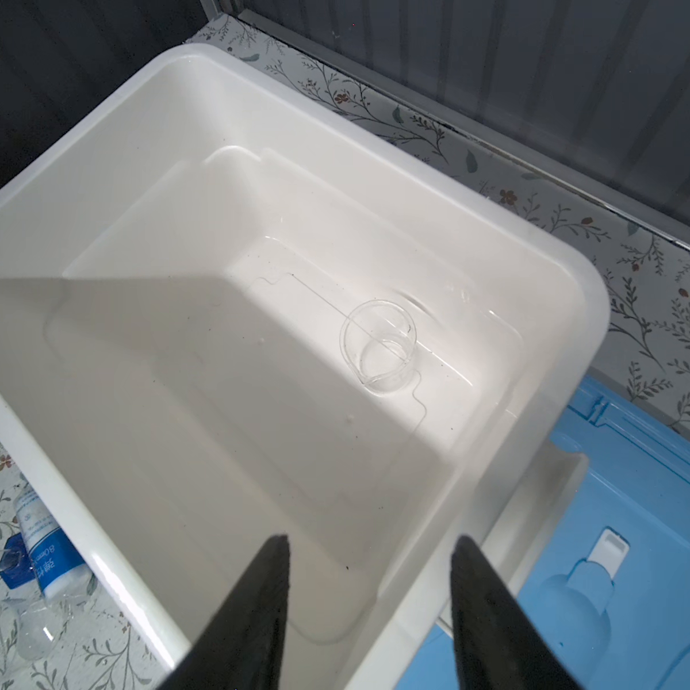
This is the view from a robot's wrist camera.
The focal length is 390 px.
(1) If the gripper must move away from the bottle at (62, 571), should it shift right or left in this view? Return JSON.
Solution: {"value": "right"}
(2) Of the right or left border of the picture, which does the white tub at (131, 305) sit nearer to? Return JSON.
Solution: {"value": "left"}
